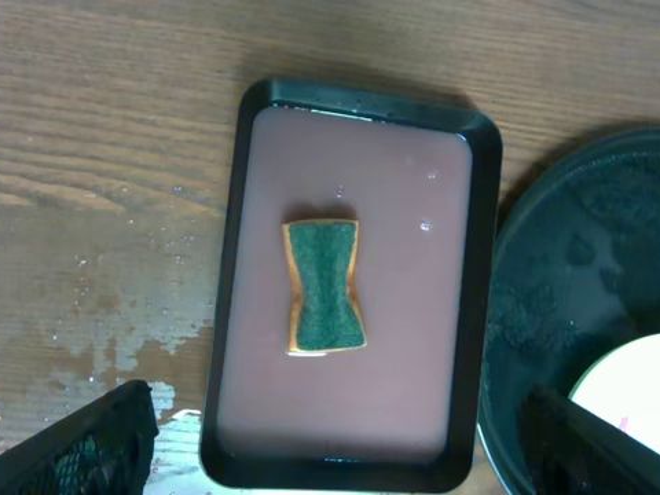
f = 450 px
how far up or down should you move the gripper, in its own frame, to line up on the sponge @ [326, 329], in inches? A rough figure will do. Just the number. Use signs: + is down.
5

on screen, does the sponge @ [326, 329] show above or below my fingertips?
above

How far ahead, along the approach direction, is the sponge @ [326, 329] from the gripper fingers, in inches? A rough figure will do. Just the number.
7

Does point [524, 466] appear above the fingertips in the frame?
no

